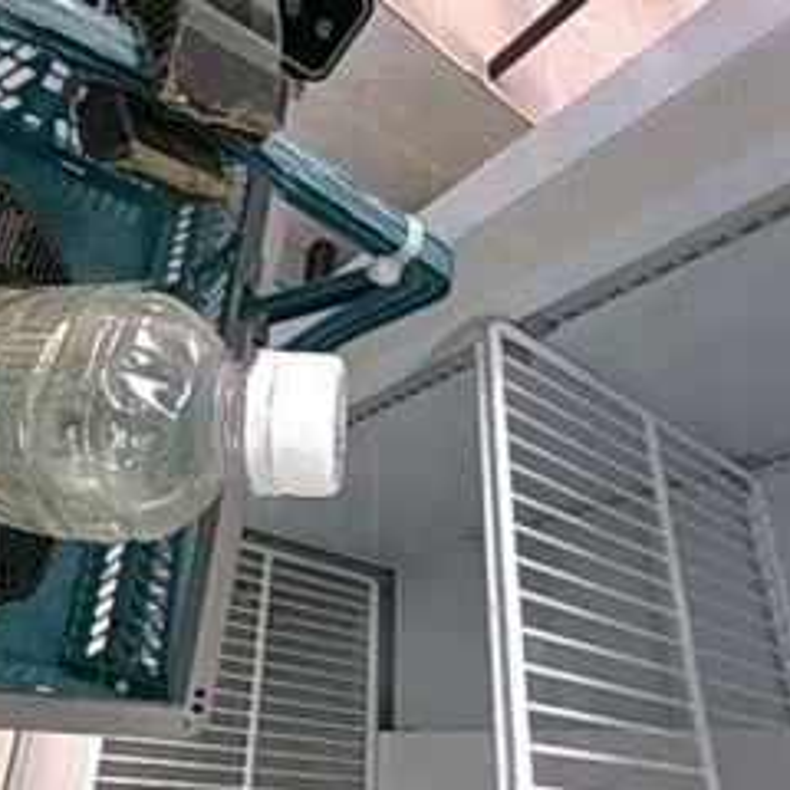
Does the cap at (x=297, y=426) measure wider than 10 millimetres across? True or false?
true
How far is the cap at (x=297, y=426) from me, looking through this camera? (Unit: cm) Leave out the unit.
14
